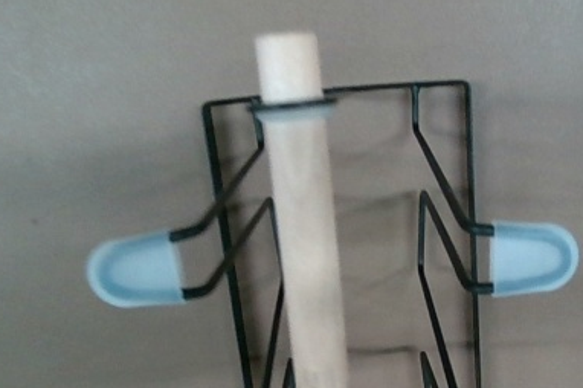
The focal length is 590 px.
Width of the pegs please. (Unit: m)
Answer: around 0.025 m
Range to the pegs? (Unit: m)
Answer: around 0.159 m
